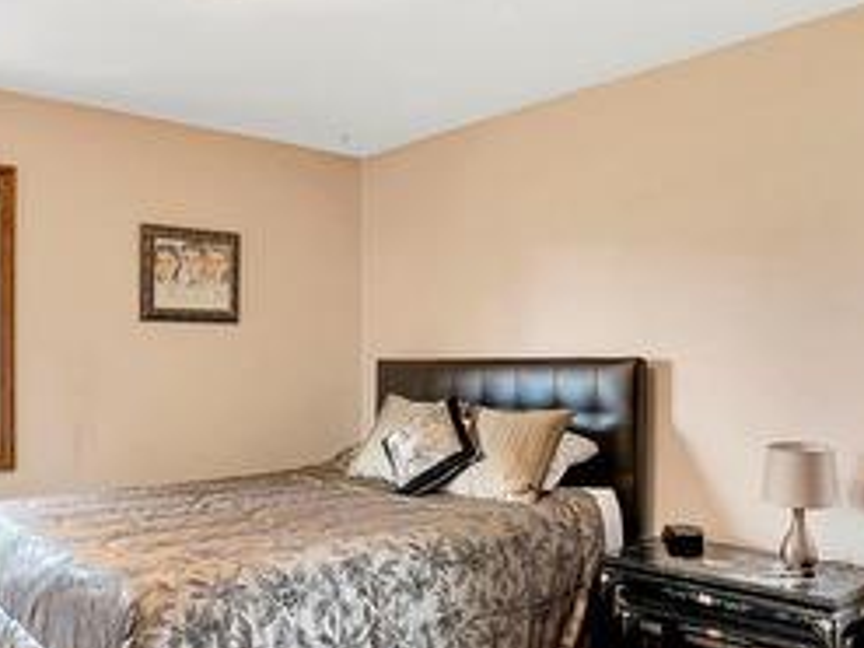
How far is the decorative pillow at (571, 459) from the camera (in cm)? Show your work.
Edges: (575, 431), (549, 491)
Actual size ≈ 26.6 cm
Size in pixels = √((575 - 549)² + (491 - 431)²) = 65 px
Focal length ≈ 840 px
Distance = focal length · actual size / size in pixels = 840 · 26.6 / 65 = 343.8 cm
